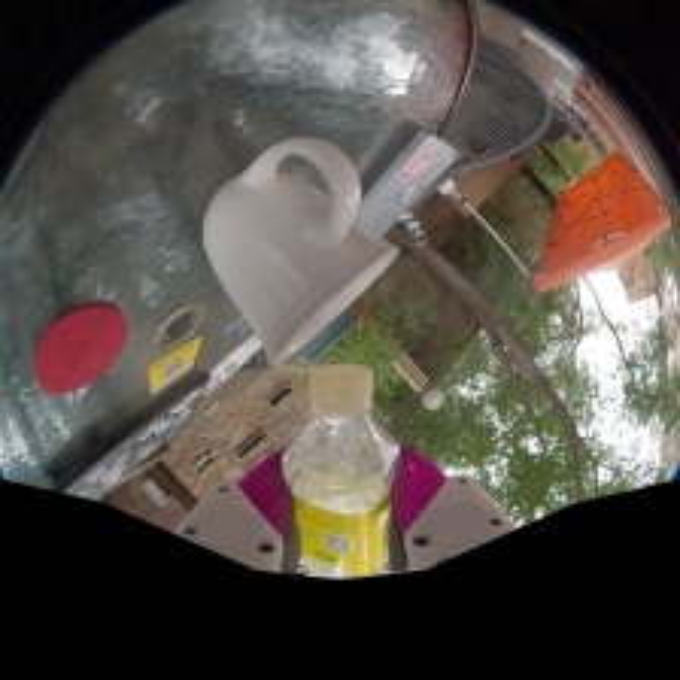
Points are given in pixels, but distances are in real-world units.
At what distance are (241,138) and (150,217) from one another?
7.0 centimetres

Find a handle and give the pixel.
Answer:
(344, 192)

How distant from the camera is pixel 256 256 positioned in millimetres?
122

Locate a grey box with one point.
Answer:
[411, 183]

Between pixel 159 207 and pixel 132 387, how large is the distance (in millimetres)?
224

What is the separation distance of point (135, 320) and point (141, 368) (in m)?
0.09

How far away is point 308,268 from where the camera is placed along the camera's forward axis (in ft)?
0.38

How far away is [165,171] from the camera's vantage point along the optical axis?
9.2 cm

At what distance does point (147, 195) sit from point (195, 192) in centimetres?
3.6

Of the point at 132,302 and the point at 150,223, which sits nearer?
the point at 150,223

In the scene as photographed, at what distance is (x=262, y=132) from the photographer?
119 millimetres

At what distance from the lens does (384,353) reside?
52.8 centimetres

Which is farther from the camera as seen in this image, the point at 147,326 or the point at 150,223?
the point at 147,326

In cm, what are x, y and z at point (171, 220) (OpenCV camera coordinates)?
(-10.6, -7.4, 12.7)

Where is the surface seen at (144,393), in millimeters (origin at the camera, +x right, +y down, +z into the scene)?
(-255, 71, 266)

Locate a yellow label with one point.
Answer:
(341, 532)

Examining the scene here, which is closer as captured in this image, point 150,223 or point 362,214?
point 150,223

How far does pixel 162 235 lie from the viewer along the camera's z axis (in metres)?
0.13

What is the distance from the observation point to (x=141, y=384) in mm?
246

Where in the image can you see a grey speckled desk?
(183, 122)

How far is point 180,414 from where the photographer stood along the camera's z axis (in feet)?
1.33
